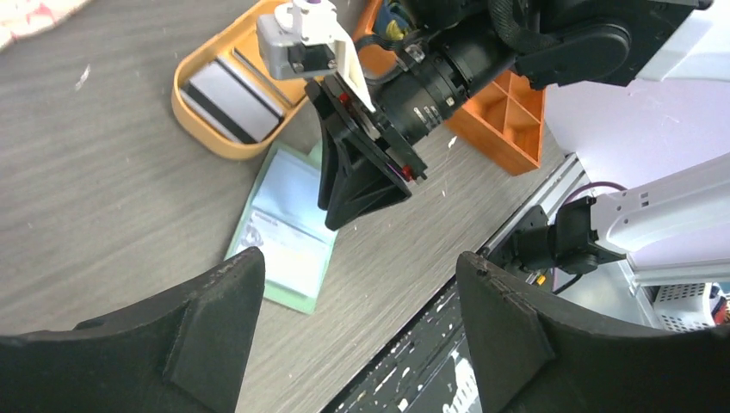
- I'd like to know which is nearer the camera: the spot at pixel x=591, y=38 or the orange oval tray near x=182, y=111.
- the spot at pixel x=591, y=38
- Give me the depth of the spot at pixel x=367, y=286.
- 42.3 centimeters
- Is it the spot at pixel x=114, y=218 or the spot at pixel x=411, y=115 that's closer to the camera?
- the spot at pixel x=411, y=115
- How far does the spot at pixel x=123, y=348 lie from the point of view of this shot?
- 6.1 centimeters
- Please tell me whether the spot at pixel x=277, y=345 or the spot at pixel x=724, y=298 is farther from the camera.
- the spot at pixel x=724, y=298
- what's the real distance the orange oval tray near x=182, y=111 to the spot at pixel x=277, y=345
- 23.2 centimeters
